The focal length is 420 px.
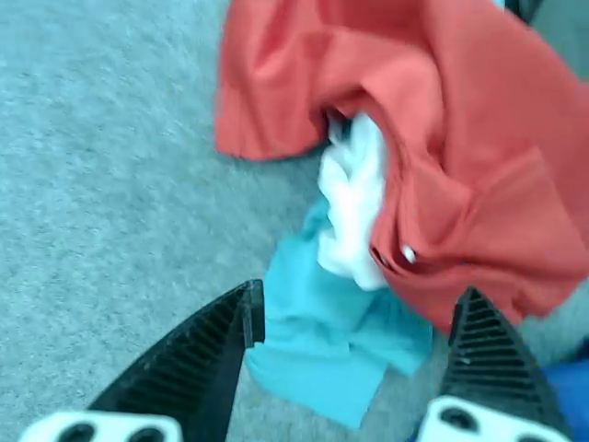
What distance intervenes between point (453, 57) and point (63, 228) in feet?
0.822

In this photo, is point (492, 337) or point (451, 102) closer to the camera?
point (492, 337)

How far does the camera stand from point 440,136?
0.217 metres

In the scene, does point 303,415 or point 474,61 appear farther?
point 303,415

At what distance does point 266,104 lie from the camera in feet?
0.869

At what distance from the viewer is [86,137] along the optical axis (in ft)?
0.881

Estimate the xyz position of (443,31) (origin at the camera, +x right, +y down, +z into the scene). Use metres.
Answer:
(0.078, -0.092, 0.208)

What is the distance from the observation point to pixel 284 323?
250 mm

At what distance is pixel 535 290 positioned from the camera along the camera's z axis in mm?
214

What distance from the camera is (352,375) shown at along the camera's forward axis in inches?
11.14

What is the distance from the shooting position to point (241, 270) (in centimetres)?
27.8

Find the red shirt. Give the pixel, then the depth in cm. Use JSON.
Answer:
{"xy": [442, 138], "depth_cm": 21.8}

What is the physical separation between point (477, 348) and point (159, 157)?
0.227 m

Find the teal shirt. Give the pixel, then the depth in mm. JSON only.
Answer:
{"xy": [340, 350], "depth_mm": 266}

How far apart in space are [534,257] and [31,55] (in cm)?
31.0

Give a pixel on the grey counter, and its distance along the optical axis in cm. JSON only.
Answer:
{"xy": [102, 184], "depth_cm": 27.1}

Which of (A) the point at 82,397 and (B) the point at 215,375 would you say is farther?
(A) the point at 82,397

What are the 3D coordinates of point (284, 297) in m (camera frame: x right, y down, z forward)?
(0.000, 0.046, 0.238)

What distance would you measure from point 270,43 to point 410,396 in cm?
25.3

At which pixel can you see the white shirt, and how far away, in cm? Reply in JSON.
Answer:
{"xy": [354, 203], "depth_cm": 21.6}

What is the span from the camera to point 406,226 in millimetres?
196
